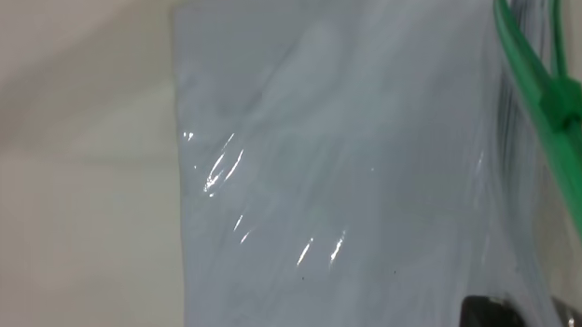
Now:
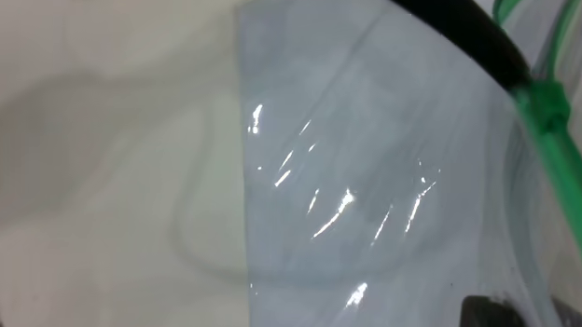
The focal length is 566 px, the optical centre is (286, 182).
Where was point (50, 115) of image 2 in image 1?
out of view
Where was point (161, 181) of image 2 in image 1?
[46, 238]
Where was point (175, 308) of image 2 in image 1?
out of view
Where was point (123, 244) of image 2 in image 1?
[6, 309]
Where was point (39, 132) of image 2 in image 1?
out of view
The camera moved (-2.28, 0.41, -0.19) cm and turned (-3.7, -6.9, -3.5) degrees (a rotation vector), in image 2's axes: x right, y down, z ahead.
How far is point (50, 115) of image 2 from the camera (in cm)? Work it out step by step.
In image 1: out of view, so can't triangulate
Depth by eye ~ 42.3 cm
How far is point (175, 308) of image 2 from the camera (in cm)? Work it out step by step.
In image 1: out of view, so can't triangulate
Depth by eye ~ 31.4 cm
